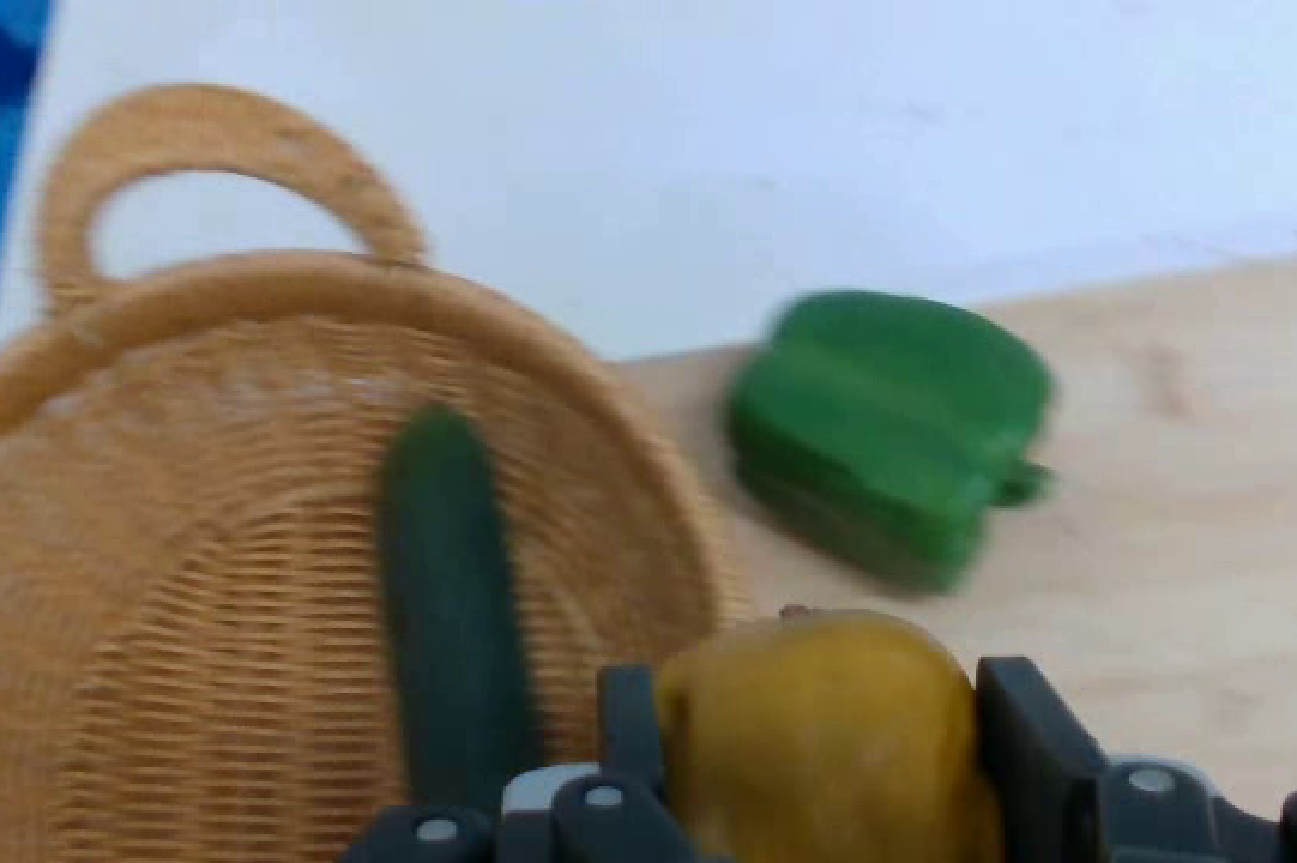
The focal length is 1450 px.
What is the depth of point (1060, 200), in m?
0.47
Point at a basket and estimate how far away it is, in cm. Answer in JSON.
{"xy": [82, 722], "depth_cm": 44.9}
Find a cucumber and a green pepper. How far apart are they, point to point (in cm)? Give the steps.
Cucumber: at (451, 602), depth: about 39.7 cm
Green pepper: at (883, 432), depth: about 38.1 cm
Gap in the image plane: about 12.3 cm
Depth gap = 39.7 - 38.1 = 1.6 cm
Straight-line distance = sqrt(gap in the image plane^2 + depth gap^2) = sqrt(12.3^2 + 1.6^2) = 12.4 cm
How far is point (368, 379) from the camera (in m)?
0.44
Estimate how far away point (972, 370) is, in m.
0.39
